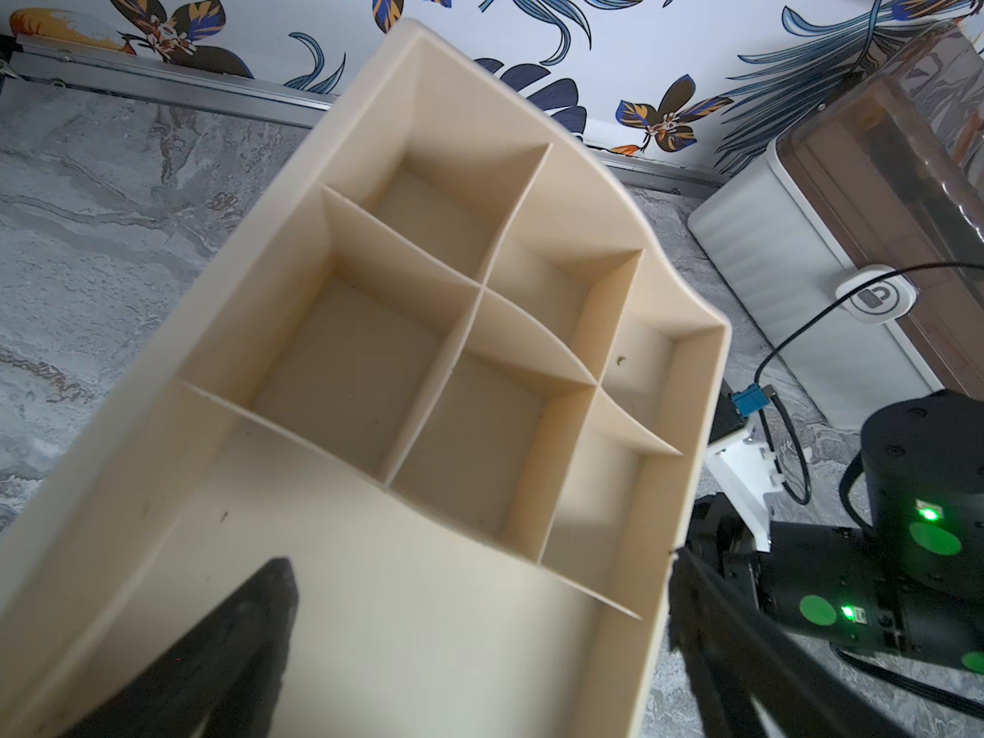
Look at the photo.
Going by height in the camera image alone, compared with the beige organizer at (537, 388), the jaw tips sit lower.
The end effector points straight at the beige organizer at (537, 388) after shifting 2.0 centimetres right and 0.4 centimetres up.
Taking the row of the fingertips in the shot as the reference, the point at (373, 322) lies above it.
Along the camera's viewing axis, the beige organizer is 15.8 centimetres out.
